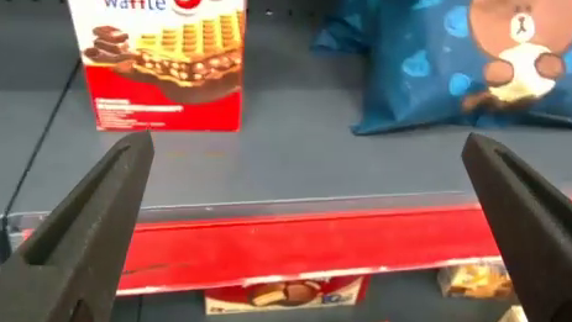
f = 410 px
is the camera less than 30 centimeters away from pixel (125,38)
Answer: yes
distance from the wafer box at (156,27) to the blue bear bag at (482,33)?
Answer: 20.7 centimeters
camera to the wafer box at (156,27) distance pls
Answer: 23.0 centimeters
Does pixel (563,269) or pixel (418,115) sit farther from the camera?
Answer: pixel (418,115)
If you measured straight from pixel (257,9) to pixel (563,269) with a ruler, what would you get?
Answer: 43.9 centimeters
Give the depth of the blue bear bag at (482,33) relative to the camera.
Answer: 26.2 centimeters
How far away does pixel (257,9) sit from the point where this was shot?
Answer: 46.0 centimeters
